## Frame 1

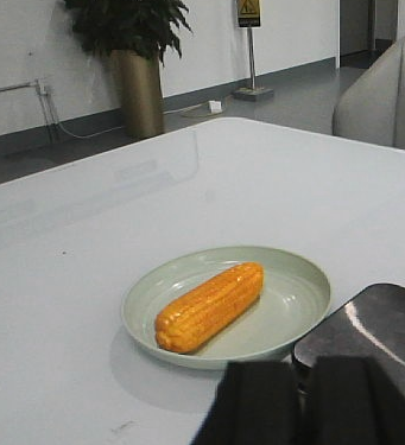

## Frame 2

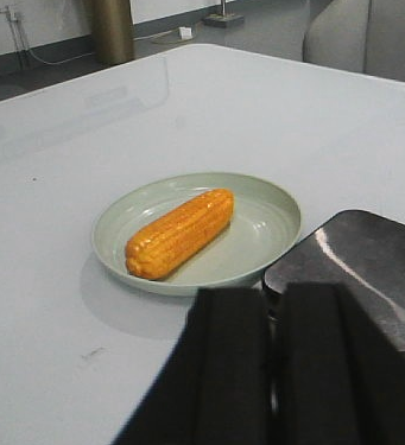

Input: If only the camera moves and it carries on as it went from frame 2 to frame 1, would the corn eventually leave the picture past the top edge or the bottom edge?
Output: The bottom edge
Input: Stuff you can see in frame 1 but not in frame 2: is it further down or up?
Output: Up
